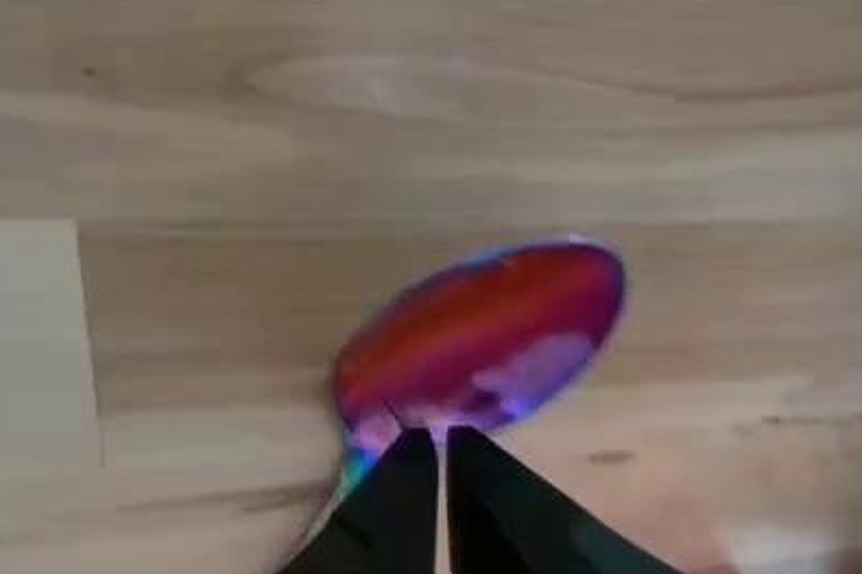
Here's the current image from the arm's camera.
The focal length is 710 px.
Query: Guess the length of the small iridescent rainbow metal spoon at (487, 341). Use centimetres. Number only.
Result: 5.5
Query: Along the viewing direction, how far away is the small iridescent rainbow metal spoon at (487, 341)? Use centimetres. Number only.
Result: 12.1
